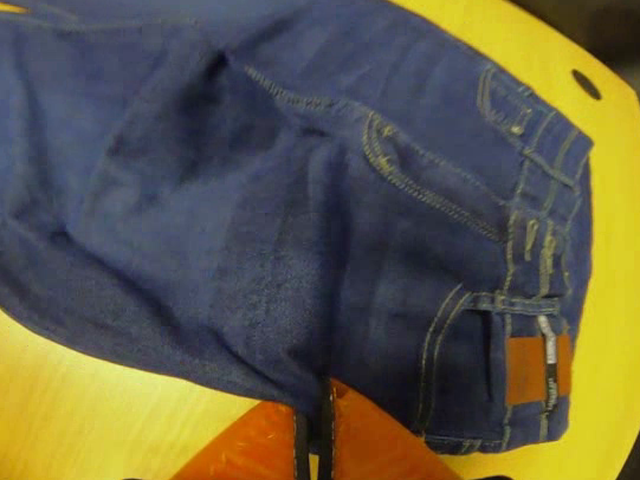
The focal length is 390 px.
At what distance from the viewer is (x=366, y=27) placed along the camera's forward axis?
23.8 cm

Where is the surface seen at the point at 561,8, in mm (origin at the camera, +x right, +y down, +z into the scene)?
(324, -345, 338)

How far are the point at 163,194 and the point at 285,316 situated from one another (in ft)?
0.28

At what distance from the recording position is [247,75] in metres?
0.20

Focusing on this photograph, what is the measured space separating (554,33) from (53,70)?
1.899ft

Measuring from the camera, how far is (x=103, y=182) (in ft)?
0.53

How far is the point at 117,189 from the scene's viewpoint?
161mm

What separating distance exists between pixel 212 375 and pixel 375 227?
0.11 m

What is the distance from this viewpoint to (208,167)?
179 millimetres

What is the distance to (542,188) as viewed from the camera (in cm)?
22.2

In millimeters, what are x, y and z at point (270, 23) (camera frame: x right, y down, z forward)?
(-33, -166, 219)

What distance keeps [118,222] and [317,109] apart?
5.02 inches

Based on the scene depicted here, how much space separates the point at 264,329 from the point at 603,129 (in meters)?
0.42

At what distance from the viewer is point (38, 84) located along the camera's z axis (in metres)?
0.17

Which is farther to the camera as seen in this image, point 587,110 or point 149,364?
point 587,110

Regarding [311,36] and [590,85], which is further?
[590,85]

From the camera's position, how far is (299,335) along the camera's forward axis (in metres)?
0.15

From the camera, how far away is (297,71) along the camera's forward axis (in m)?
0.21

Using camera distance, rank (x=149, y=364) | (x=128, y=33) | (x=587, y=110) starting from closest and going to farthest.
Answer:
1. (x=149, y=364)
2. (x=128, y=33)
3. (x=587, y=110)

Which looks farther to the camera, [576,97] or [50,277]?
[576,97]

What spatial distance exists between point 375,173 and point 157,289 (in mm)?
127

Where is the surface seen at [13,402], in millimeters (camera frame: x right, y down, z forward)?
(-151, 93, 126)

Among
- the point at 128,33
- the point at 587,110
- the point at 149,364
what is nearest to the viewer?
the point at 149,364
